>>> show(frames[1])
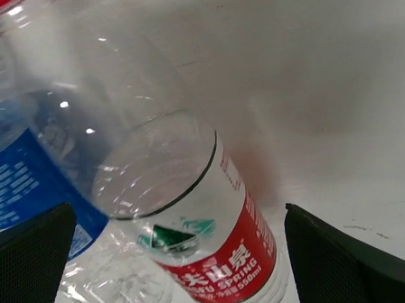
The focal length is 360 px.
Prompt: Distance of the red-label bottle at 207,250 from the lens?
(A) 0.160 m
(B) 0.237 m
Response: (A) 0.160 m

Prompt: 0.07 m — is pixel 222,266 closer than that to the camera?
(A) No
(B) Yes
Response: (A) No

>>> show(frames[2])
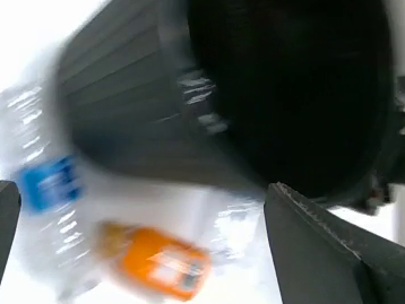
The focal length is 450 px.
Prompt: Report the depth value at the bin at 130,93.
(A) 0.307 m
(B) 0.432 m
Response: (A) 0.307 m

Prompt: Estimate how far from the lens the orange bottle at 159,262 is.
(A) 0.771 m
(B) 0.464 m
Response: (B) 0.464 m

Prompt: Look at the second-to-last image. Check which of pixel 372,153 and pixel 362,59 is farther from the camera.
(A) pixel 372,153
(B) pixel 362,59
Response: (A) pixel 372,153

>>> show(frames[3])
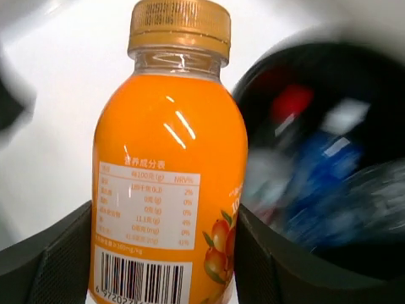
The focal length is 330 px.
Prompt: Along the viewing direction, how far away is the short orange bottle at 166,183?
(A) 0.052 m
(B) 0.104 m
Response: (B) 0.104 m

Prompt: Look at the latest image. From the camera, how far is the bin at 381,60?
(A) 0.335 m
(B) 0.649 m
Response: (A) 0.335 m

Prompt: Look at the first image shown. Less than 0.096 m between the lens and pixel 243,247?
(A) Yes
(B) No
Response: (B) No

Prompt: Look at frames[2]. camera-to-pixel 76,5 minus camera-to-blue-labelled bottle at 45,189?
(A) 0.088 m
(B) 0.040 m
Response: (A) 0.088 m

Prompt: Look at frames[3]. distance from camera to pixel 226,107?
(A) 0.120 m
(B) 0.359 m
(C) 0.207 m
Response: (A) 0.120 m

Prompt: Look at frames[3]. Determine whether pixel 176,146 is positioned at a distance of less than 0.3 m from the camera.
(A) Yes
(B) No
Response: (A) Yes

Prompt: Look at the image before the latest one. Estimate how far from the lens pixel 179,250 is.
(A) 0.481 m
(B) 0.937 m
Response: (A) 0.481 m

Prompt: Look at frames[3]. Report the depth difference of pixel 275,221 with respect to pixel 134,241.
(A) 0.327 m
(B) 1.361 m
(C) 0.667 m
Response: (A) 0.327 m

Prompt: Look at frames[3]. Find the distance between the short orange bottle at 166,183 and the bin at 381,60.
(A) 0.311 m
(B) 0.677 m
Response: (A) 0.311 m

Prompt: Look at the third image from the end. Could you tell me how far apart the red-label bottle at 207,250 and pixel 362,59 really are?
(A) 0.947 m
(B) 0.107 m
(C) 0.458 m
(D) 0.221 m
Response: (B) 0.107 m

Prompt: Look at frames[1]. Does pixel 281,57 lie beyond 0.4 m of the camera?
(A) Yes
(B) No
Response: (B) No

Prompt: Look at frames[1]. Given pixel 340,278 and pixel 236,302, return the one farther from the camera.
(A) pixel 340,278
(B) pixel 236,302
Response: (B) pixel 236,302

